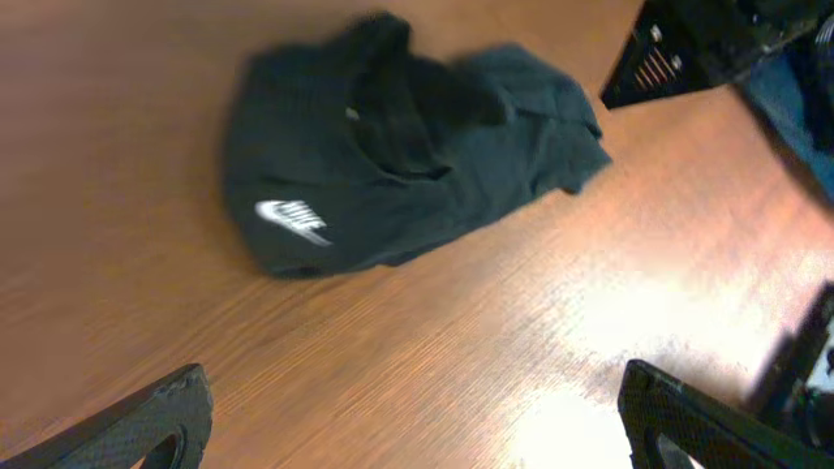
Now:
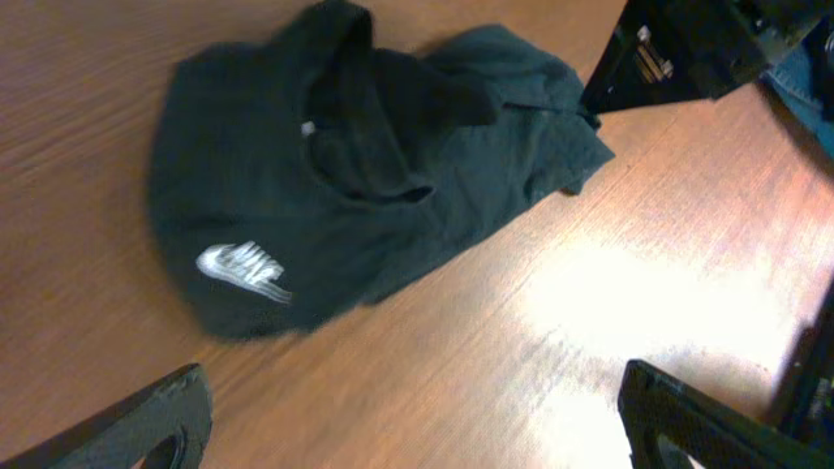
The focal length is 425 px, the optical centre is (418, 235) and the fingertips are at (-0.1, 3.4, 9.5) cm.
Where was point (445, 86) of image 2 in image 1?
[467, 88]
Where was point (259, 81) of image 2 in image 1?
[316, 73]
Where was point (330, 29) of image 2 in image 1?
[374, 36]
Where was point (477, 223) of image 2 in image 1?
[487, 207]
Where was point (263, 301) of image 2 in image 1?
[307, 245]
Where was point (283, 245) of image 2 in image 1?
[326, 205]
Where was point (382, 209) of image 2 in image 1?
[408, 182]
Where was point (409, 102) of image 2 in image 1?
[436, 99]
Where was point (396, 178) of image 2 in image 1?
[422, 157]
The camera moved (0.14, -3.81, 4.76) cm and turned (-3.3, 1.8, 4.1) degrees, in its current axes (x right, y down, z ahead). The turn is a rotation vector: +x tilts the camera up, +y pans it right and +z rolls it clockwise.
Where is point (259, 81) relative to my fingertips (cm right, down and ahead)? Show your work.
Same point in image 1: (316, 73)
Lens distortion: small
Without the rotation = (316, 73) rotated by (3.3, -1.8, -4.1) degrees = (287, 51)
Parallax in y = 51 − 81 = -30 px
Pixels from centre = 51 − 235 = -184 px
Depth = (focal length × move down − pixels from centre × move ahead) / parallax = (425 × (-3.81) − (-184) × 4.76) / (-30) = (-1619.25 − (-875.84)) / (-30) = -743.41 / (-30) = 24.8 cm
Right of the camera = (x − centre x) × depth / focal length = (259 − 418) × 24.8 / 425 = -9.3 cm
Down from the camera = (y − centre y) × depth / focal length = (81 − 235) × 24.8 / 425 = -9.0 cm
From the fingertips = (right, down, depth) − fingertips = (-9.3, -9.0, 24.8) − (-0.1, 3.4, 9.5) = (-9.2, -12.4, 15.3) cm
Would closing now pinch that exact spot? no
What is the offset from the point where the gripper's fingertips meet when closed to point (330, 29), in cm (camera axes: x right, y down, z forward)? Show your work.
Same point in image 1: (374, 36)
Lens distortion: small
Without the rotation = (374, 36) rotated by (3.3, -1.8, -4.1) degrees = (343, 9)
Parallax in y = 9 − 29 = -20 px
Pixels from centre = 9 − 235 = -226 px
Depth = (focal length × move down − pixels from centre × move ahead) / parallax = (425 × (-3.81) − (-226) × 4.76) / (-20) = (-1619.25 − (-1075.76)) / (-20) = -543.49 / (-20) = 27.2 cm
Right of the camera ≈ -5.7 cm
Down from the camera ≈ -13.3 cm
From the fingertips = (right, down, depth) − fingertips = (-5.7, -13.3, 27.2) − (-0.1, 3.4, 9.5) = (-5.6, -16.7, 17.7) cm
Would closing now pinch that exact spot? no
